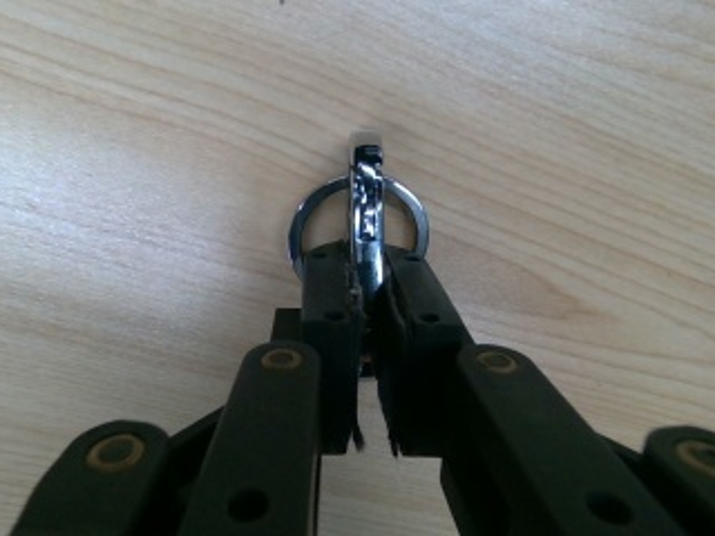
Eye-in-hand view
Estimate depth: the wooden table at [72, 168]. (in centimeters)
Around 9.5 cm

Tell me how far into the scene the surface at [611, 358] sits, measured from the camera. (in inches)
Around 5.1 in

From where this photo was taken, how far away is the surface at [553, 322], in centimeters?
Around 12.5 cm

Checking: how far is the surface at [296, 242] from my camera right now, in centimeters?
Around 10.7 cm

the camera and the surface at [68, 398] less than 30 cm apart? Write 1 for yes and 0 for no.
1

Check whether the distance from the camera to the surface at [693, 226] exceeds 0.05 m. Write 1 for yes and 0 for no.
1

